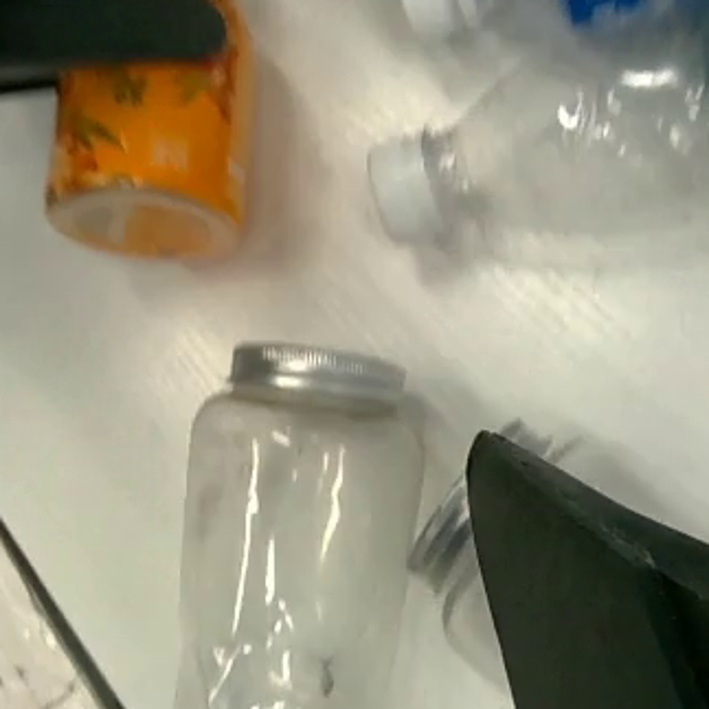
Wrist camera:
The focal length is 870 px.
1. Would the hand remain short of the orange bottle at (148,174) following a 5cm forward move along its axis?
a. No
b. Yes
b
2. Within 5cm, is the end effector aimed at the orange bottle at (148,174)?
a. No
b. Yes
b
